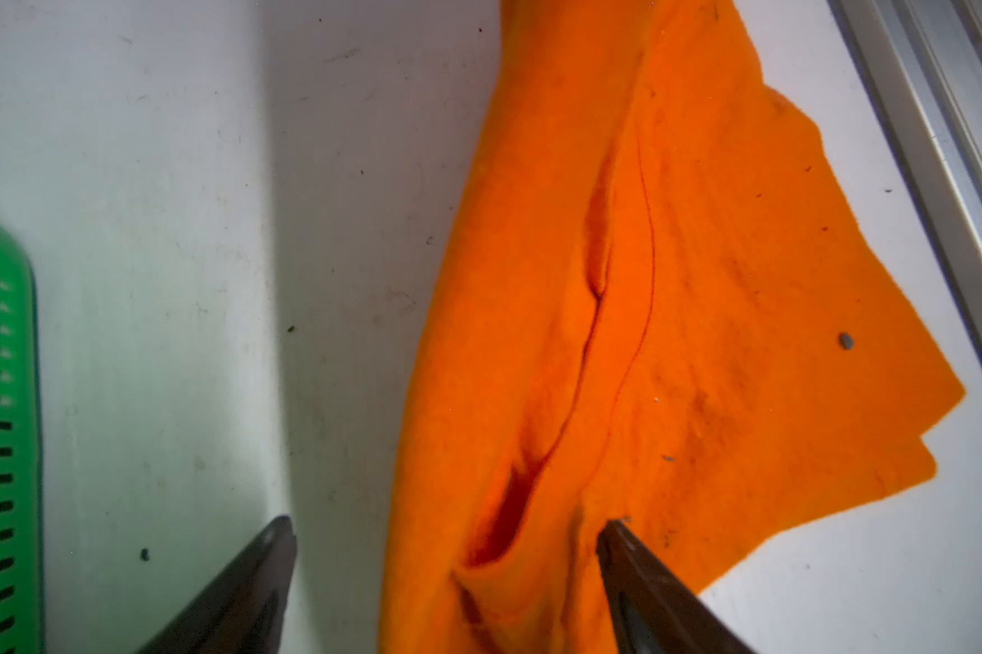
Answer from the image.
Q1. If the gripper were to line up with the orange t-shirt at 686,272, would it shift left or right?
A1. I'm going with right.

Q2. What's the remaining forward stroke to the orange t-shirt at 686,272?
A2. Roughly 2.5 inches ahead of the tips.

